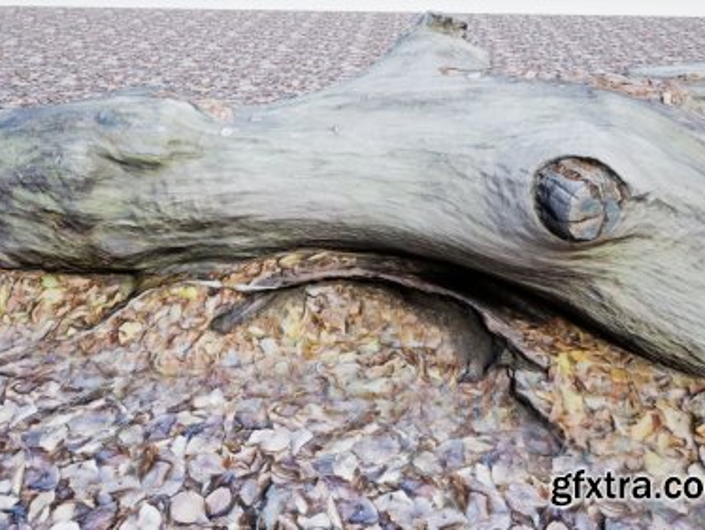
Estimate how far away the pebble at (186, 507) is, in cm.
211.3
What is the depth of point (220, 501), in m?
2.135
